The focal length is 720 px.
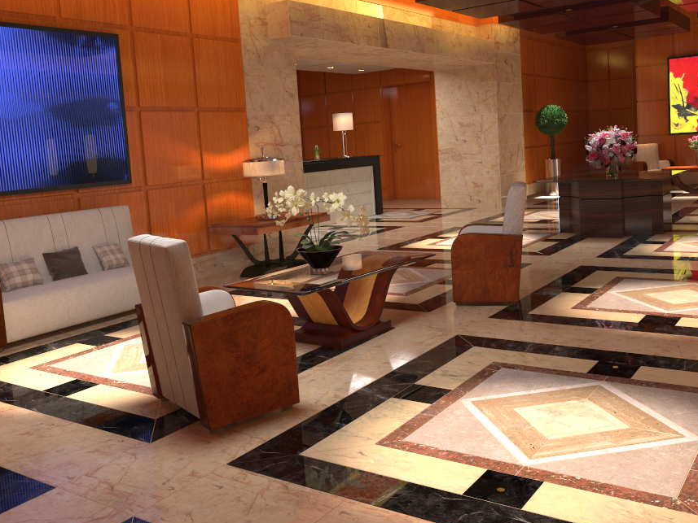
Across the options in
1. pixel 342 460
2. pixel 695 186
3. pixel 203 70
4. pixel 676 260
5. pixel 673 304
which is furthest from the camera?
pixel 695 186

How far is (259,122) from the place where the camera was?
8.71 metres

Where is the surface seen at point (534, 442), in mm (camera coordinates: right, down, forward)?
(821, 800, 3259)

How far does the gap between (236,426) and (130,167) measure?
420 centimetres

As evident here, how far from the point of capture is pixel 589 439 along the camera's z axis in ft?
10.7

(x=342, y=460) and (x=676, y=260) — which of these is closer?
(x=342, y=460)

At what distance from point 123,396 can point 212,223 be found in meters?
4.04

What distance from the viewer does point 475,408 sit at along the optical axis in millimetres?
3701

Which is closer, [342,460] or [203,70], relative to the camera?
[342,460]

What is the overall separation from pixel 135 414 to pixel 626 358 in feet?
9.29

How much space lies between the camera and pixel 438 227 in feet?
37.0

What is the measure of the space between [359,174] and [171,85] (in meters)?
6.24

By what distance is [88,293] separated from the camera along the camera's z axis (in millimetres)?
5945

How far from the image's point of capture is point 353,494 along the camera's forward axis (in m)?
2.90

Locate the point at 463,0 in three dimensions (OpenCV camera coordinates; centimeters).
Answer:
(161, -366, 989)

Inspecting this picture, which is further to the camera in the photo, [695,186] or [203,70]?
[695,186]

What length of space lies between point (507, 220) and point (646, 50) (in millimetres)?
12705

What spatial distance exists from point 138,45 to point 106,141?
1080 millimetres

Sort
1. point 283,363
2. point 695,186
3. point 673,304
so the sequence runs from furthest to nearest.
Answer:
point 695,186, point 673,304, point 283,363

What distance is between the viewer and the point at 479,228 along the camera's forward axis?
20.8 feet

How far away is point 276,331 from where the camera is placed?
3690mm

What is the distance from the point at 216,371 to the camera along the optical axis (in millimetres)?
3509

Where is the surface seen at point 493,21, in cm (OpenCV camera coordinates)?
(272, -453, 1337)
